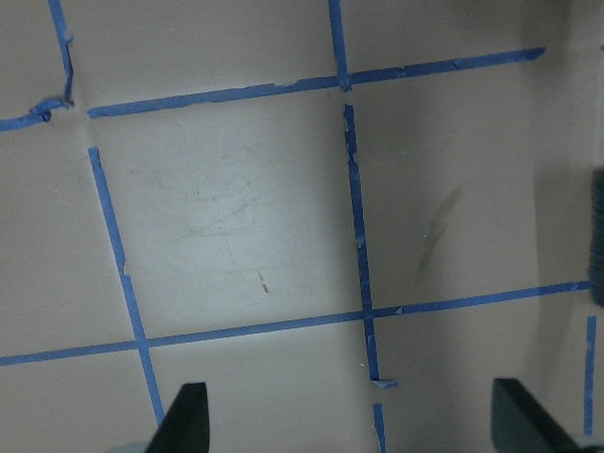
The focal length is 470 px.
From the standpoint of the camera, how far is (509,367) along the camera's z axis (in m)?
0.511

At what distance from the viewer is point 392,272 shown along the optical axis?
478 mm

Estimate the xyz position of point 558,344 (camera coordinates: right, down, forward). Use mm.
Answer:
(280, 129, 504)

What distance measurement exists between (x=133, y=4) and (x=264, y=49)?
11.8cm

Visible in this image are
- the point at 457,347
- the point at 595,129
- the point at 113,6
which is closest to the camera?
the point at 113,6

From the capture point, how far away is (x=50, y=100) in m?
0.425

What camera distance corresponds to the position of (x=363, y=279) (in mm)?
480

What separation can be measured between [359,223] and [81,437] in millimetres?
393

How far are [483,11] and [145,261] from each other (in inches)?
15.55

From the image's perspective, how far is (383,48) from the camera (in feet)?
1.370

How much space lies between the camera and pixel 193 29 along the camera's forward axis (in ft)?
1.346

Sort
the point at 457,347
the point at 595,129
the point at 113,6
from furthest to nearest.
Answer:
the point at 457,347 > the point at 595,129 > the point at 113,6

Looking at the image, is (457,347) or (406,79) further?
(457,347)

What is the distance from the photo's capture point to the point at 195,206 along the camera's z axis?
455mm

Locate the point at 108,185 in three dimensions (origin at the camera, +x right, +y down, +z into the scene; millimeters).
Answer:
(-185, -39, 448)

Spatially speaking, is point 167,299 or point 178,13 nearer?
point 178,13

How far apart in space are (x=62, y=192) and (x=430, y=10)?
37.9cm

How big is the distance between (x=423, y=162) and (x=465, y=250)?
10.3 cm

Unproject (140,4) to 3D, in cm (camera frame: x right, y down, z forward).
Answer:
(-13.9, -19.1, 40.4)

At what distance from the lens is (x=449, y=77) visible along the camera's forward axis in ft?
1.396

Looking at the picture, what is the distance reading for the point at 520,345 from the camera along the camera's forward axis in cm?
50.4

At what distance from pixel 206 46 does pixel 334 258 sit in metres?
0.232
